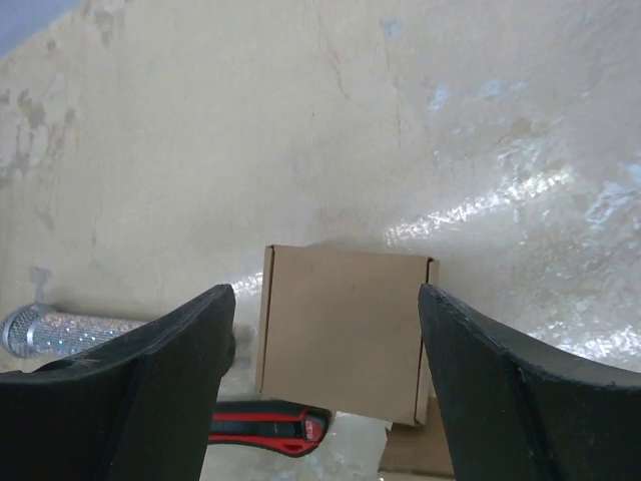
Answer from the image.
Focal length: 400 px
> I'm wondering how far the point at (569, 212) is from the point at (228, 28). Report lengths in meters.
The point at (569, 212) lies at a distance from the point at (228, 28) of about 0.315 meters.
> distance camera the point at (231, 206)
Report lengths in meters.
As far as I can tell, the point at (231, 206) is 0.343 meters from the camera.
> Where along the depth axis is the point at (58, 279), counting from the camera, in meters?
The distance from the camera to the point at (58, 279) comes out to 0.399 meters.
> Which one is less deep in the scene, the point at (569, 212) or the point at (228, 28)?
Looking at the point at (569, 212) and the point at (228, 28), the camera sits closer to the point at (569, 212).
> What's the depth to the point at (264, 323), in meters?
In camera coordinates, the point at (264, 323) has a depth of 0.265 meters.
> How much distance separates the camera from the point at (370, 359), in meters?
The point at (370, 359) is at a depth of 0.245 meters.
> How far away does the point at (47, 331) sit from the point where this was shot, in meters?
The distance between the lens and the point at (47, 331) is 0.348 meters.
